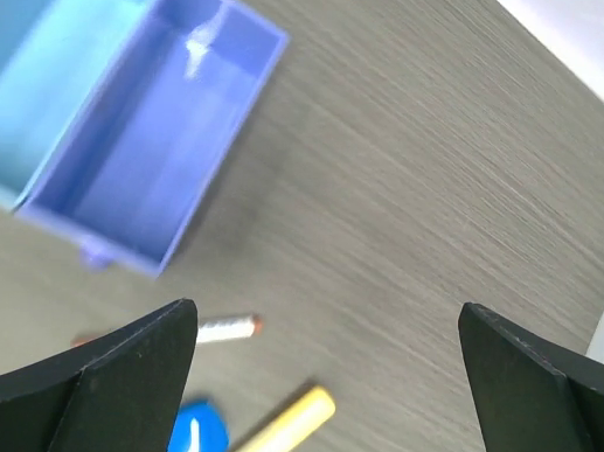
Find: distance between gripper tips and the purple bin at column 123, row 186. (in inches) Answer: 8.8 in
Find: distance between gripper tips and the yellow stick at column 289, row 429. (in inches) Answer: 8.0 in
